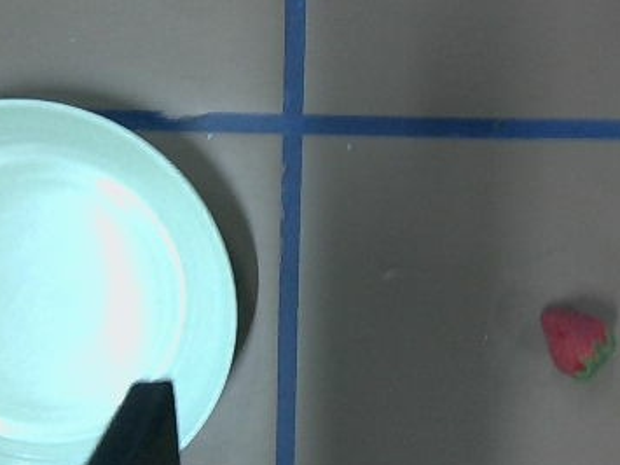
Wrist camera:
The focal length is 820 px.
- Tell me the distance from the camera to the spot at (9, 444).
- 430 mm
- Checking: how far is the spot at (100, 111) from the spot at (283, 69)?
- 91 mm
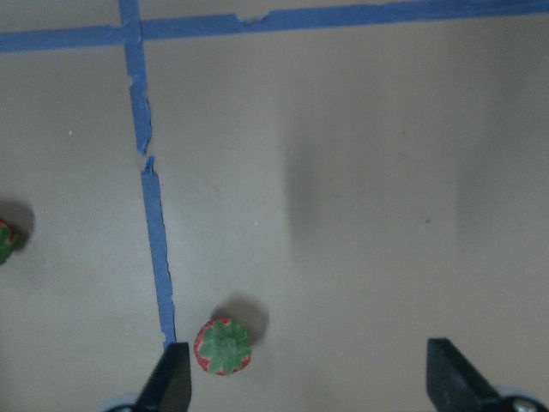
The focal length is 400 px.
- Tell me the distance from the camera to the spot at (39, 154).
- 219 mm
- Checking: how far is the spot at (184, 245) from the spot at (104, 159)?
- 64 mm
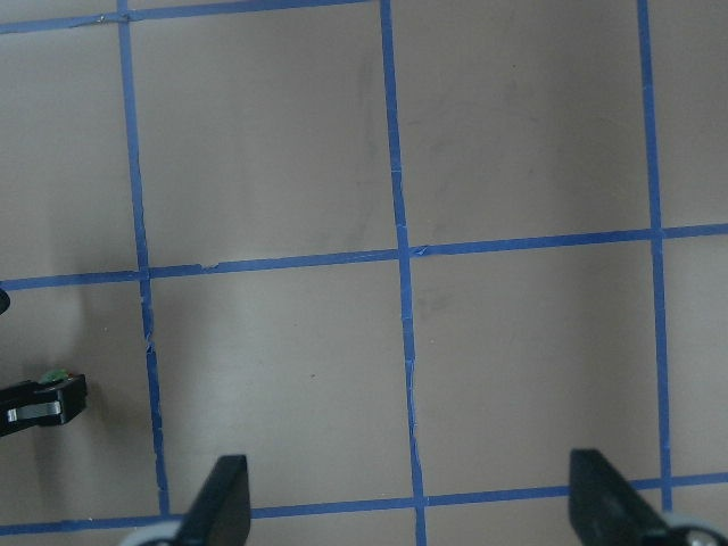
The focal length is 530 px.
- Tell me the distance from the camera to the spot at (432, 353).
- 497 mm
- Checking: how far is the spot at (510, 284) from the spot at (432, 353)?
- 96 mm
